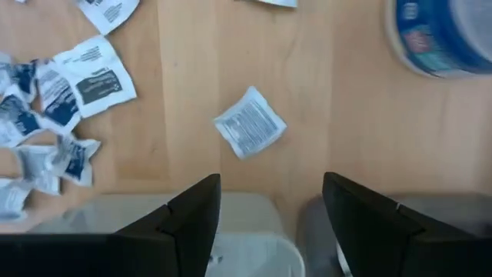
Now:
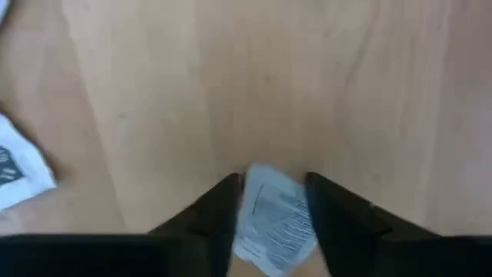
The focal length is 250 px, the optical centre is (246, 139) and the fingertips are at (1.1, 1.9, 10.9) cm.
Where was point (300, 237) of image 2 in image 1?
[260, 136]
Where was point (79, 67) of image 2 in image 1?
[159, 39]
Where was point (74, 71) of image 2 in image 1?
[155, 39]
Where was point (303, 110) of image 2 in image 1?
[264, 67]
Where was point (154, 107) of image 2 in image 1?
[191, 61]
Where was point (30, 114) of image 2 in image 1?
[130, 59]
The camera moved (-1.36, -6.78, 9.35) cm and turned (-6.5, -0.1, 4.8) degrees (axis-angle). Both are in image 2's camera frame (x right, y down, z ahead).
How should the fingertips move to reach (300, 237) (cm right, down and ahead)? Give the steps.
Same point in image 1: (260, 136)
Lens distortion: small
With the camera's turn undone = (260, 136) rotated by (6.5, 0.1, -4.8) degrees = (259, 106)
Parallax in y = 106 − 237 = -131 px
Pixels from centre = 106 − 139 = -33 px
Depth = (focal length × move down − pixels from centre × move ahead) ÷ parallax = (250 × (-6.78) − (-33) × 9.35) ÷ (-131) = (-1695 − (-308.55)) ÷ (-131) = -1386.45 ÷ (-131) = 10.6 cm
Right of the camera = (x − centre x) × depth ÷ focal length = (300 − 246) × 10.6 ÷ 250 = 2.3 cm
Down from the camera = (y − centre y) × depth ÷ focal length = (237 − 139) × 10.6 ÷ 250 = 4.2 cm
From the fingertips = (right, down, depth) − fingertips = (2.3, 4.2, 10.6) − (1.1, 1.9, 10.9) = (1.2, 2.3, -0.3) cm
Between the fingers? no
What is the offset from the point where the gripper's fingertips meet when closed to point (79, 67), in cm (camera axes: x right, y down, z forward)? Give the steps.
Same point in image 1: (159, 39)
Lens distortion: small
With the camera's turn undone = (159, 39) rotated by (6.5, 0.1, -4.8) degrees = (145, 13)
Parallax in x = 145 − 79 = 66 px
Pixels from centre = 145 − 246 = -101 px
Depth = (focal length × move right − pixels from centre × move ahead) ÷ parallax = (250 × (-1.36) − (-101) × 9.35) ÷ 66 = (-340 − (-944.35)) ÷ 66 = 604.35 ÷ 66 = 9.2 cm
Right of the camera = (x − centre x) × depth ÷ focal length = (79 − 246) × 9.2 ÷ 250 = -6.1 cm
Down from the camera = (y − centre y) × depth ÷ focal length = (67 − 139) × 9.2 ÷ 250 = -2.6 cm
From the fingertips = (right, down, depth) − fingertips = (-6.1, -2.6, 9.2) − (1.1, 1.9, 10.9) = (-7.2, -4.5, -1.7) cm
Between the fingers? no
